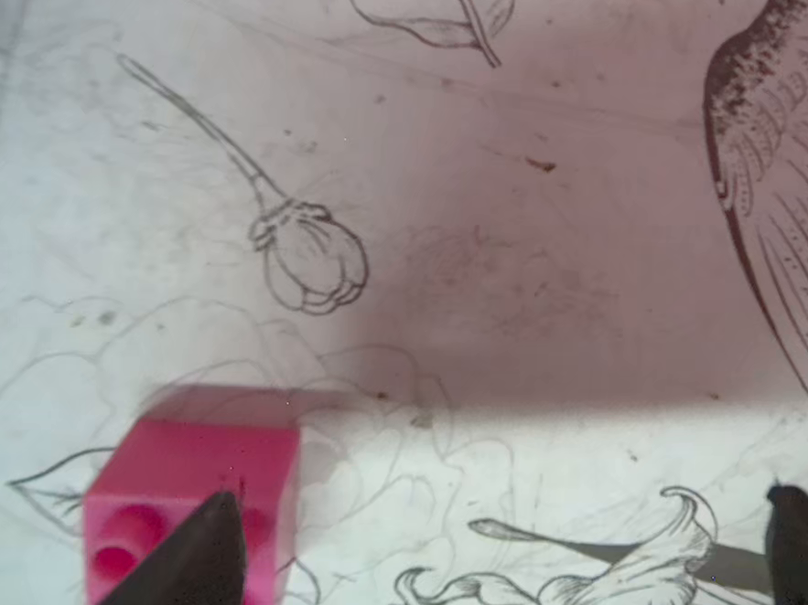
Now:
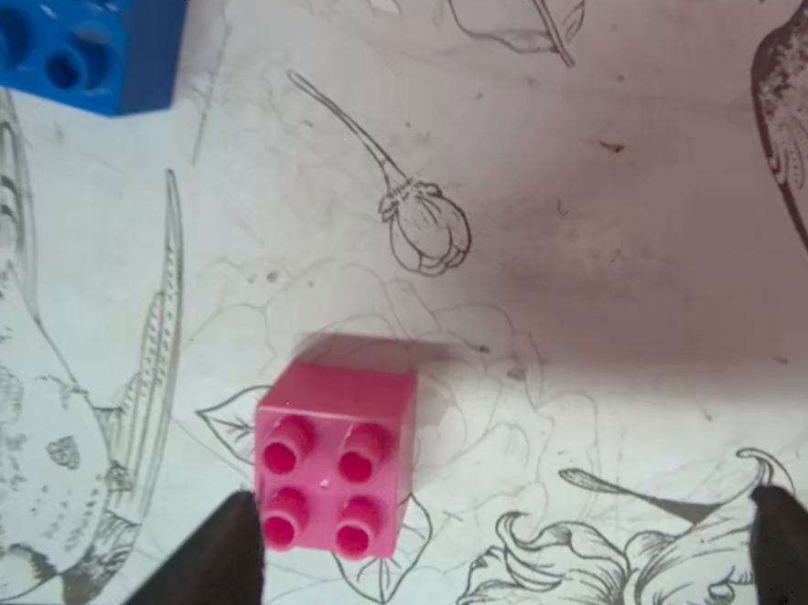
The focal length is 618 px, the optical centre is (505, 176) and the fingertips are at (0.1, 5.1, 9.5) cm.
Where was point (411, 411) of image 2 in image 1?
[293, 469]
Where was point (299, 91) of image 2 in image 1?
[135, 83]
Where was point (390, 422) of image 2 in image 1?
[267, 482]
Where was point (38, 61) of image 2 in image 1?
out of view
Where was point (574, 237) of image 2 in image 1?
[493, 268]
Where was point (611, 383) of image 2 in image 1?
[530, 427]
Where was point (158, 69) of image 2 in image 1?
out of view
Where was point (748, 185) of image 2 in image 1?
[691, 212]
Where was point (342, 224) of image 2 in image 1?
[201, 253]
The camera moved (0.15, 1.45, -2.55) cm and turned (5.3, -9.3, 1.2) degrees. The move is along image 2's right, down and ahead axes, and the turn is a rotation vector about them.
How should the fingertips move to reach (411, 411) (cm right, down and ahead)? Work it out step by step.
Same point in image 1: (293, 469)
Lens distortion: small
Without the rotation = (293, 469) rotated by (-5.3, 9.3, -1.2) degrees = (399, 532)
Disparity in y = 532 - 411 = 121 px
Pixels from centre = 532 - 176 = 356 px
Depth = (focal length * move down - pixels from centre * move ahead) / disparity = (618 * 1.45 - 356 * (-2.55)) / 121 = (896.1 - (-907.8)) / 121 = 1803.9 / 121 = 14.9 cm
Right of the camera ≈ -2.3 cm
Down from the camera ≈ 5.3 cm
From the fingertips = (right, down, depth) - fingertips = (-2.3, 5.3, 14.9) - (0.1, 5.1, 9.5) = (-2.4, 0.2, 5.4) cm
If I closed now, would that point be between the fingertips? no
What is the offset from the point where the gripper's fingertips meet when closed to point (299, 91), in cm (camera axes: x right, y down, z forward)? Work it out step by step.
Same point in image 1: (135, 83)
Lens distortion: small
Without the rotation = (135, 83) rotated by (-5.3, 9.3, -1.2) degrees = (262, 152)
Disparity in y = 152 - 91 = 61 px
Pixels from centre = 152 - 176 = -24 px
Depth = (focal length * move down - pixels from centre * move ahead) / disparity = (618 * 1.45 - (-24) * (-2.55)) / 61 = (896.1 - 61.2) / 61 = 834.9 / 61 = 13.7 cm
Right of the camera = (x - centre x) * depth / focal length = (299 - 505) * 13.7 / 618 = -4.6 cm
Down from the camera = (y - centre y) * depth / focal length = (91 - 176) * 13.7 / 618 = -1.9 cm
From the fingertips = (right, down, depth) - fingertips = (-4.6, -1.9, 13.7) - (0.1, 5.1, 9.5) = (-4.7, -7.0, 4.2) cm
If I closed now, would that point be between the fingertips? no
